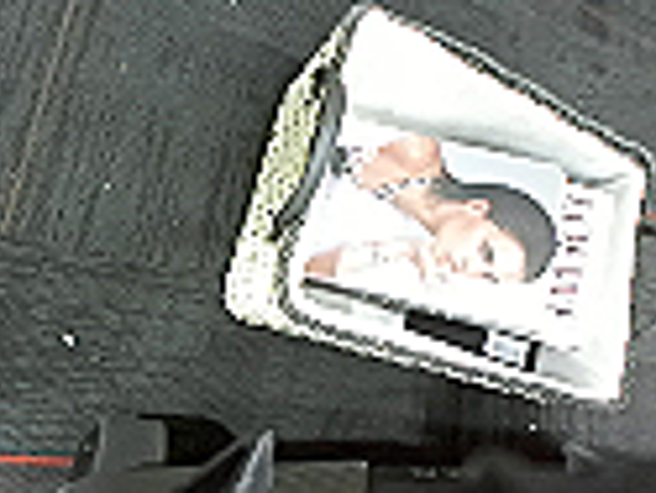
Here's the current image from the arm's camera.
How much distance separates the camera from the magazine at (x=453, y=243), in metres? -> I'd say 0.45 metres.
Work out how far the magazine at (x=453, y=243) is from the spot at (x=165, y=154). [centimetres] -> I get 31 centimetres.
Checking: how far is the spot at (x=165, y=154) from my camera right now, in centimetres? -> The depth is 50 centimetres.
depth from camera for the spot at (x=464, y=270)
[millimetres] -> Close to 449 millimetres.
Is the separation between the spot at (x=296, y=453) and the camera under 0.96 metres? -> yes
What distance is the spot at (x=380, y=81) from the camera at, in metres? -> It's roughly 0.49 metres from the lens.
